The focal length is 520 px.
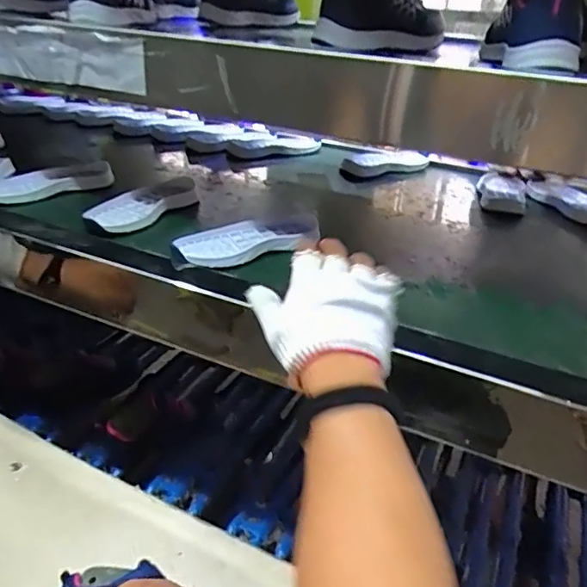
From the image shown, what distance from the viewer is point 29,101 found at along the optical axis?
1299 millimetres

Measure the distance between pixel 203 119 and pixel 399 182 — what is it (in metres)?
0.458

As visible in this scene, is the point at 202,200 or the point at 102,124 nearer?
the point at 202,200

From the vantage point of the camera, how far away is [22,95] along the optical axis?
51.64 inches

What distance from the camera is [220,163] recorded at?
41.46 inches

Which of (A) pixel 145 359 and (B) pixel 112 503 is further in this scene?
(A) pixel 145 359

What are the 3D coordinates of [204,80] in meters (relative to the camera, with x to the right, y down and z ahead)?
(-0.096, -0.230, 0.564)

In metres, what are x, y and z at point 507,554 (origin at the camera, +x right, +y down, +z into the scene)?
(0.295, 0.361, 0.721)

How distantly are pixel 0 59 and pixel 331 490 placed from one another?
2.269ft

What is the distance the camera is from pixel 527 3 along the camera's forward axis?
48.8 centimetres

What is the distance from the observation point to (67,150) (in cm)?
106.4

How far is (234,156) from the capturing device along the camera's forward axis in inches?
41.41

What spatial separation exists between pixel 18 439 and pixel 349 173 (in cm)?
69.1

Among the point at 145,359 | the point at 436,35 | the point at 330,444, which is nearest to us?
the point at 330,444

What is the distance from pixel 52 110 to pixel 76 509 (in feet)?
3.157

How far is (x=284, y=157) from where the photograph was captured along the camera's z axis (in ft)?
3.395

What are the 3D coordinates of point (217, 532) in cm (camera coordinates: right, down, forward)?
(-9.5, 29.9, 65.4)

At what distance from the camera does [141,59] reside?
0.611 m

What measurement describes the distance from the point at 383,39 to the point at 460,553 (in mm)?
658

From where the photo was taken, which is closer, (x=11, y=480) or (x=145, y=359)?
(x=11, y=480)

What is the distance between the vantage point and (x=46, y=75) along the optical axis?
0.669m

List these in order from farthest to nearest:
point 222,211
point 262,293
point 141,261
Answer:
1. point 222,211
2. point 141,261
3. point 262,293

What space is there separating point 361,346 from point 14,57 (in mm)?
586
